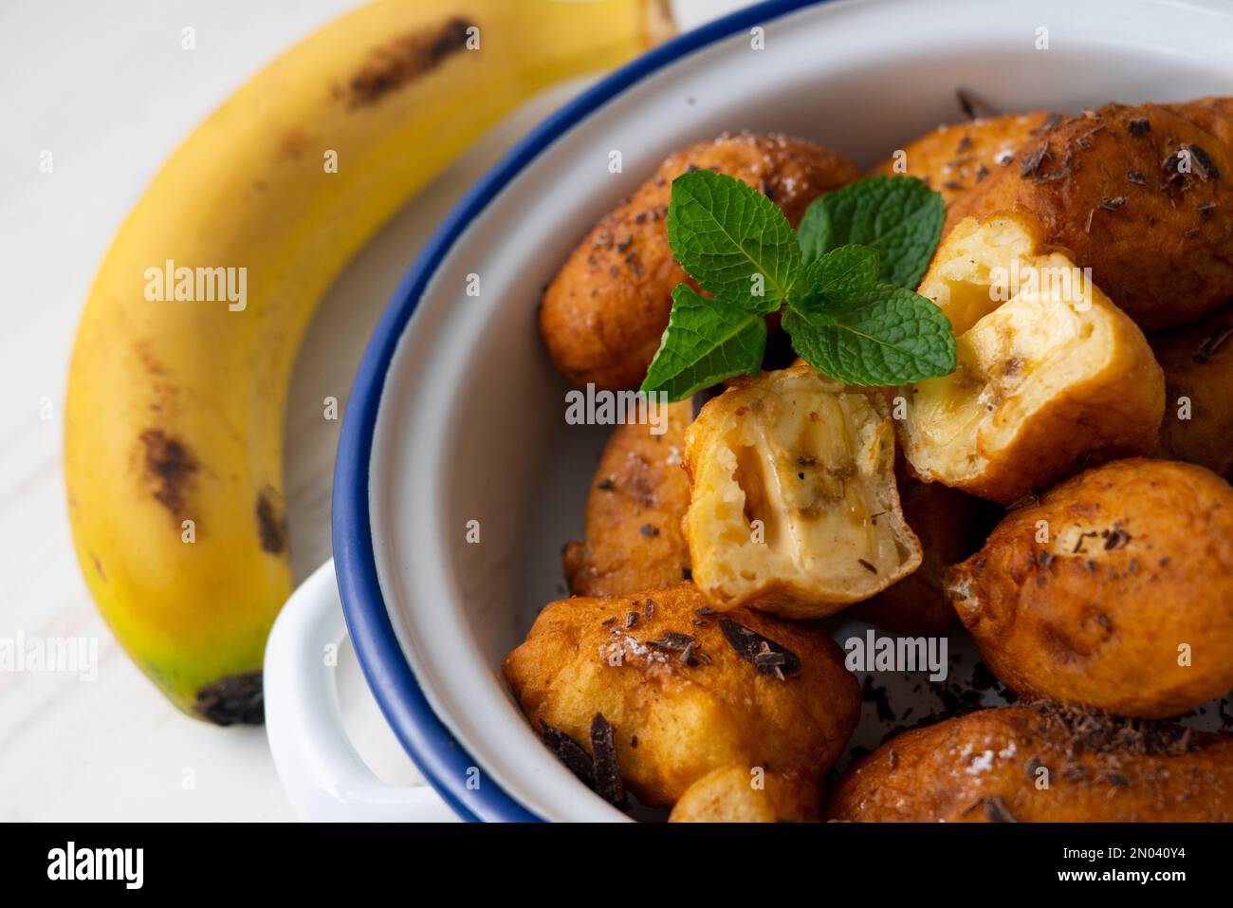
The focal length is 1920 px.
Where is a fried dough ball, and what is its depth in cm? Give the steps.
Position in the image: (686, 687)
Edges: (506, 660), (858, 712)
Apparent size = sqrt((858 - 506)**2 + (712 - 660)**2) = 356 px
Physical size ~ 5.7 cm
Depth = focal length * physical size / apparent size = 1920 * 5.7 / 356 = 30.7 cm
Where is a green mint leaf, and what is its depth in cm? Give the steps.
Position in the image: (875, 338)
Edges: (792, 337), (953, 340)
Apparent size = sqrt((953 - 792)**2 + (340 - 337)**2) = 161 px
Physical size ~ 2.6 cm
Depth = focal length * physical size / apparent size = 1920 * 2.6 / 161 = 31.0 cm
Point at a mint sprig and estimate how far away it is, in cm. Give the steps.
Position in the image: (801, 279)
Edges: (673, 291), (917, 279)
Apparent size = sqrt((917 - 673)**2 + (291 - 279)**2) = 244 px
Physical size ~ 4.1 cm
Depth = focal length * physical size / apparent size = 1920 * 4.1 / 244 = 32.3 cm
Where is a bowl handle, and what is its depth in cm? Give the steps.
Position in the image: (320, 719)
Edges: (285, 606), (358, 818)
Apparent size = sqrt((358 - 285)**2 + (818 - 606)**2) = 224 px
Physical size ~ 3.8 cm
Depth = focal length * physical size / apparent size = 1920 * 3.8 / 224 = 32.6 cm
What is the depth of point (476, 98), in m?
0.43
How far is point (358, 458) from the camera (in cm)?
33.0
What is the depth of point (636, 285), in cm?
35.2
